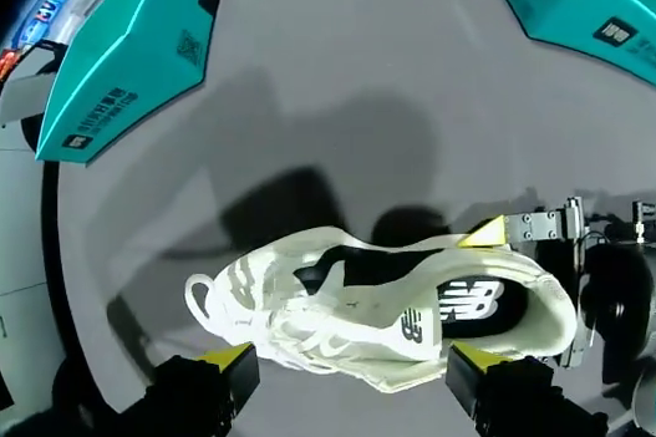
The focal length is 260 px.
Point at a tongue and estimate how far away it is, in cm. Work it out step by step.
Pixel: (416, 334)
Edges: (386, 331), (439, 324)
Size in the image = √((439 − 386)² + (331 − 324)²) = 53 px
Physical size ≈ 3.1 cm
Depth = focal length × physical size ÷ size in the image = 260 × 3.1 ÷ 53 = 15.2 cm
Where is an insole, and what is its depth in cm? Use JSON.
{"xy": [479, 306], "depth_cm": 18.5}
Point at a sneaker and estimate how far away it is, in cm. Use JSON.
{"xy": [393, 323], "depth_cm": 14.4}
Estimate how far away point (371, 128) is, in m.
0.223
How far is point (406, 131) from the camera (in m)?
0.220
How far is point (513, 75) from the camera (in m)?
0.195
